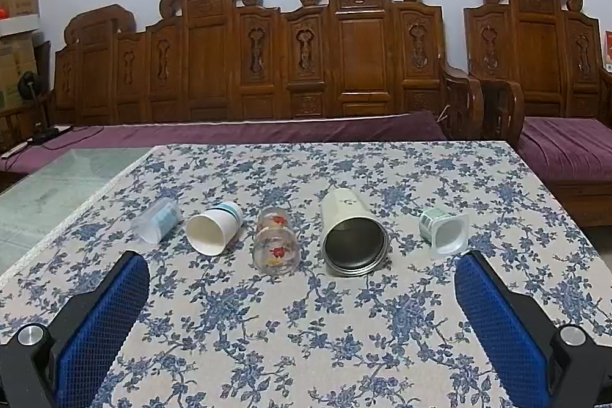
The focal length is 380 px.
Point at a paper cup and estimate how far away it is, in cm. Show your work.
Position in the image: (211, 228)
Edge pixels: (207, 210), (225, 246)
Span in the image = √((225 - 207)² + (246 - 210)²) = 40 px
Physical span ≈ 6.2 cm
Distance = focal length × physical span / span in the image = 380 × 6.2 / 40 = 58.9 cm
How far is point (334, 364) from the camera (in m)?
0.355
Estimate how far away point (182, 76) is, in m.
1.726
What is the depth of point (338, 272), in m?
0.493
